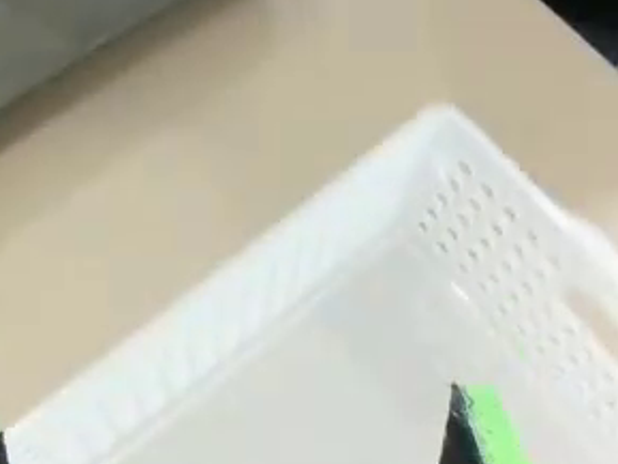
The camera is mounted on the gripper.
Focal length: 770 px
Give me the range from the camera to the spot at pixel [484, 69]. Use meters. ~0.386 m
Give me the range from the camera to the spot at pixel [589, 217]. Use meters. ~0.361 m
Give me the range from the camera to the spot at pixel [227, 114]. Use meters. ~0.353 m
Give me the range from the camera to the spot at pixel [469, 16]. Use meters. ~0.400 m
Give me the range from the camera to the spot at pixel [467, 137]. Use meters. ~0.279 m
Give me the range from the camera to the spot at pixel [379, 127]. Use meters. ~0.362 m
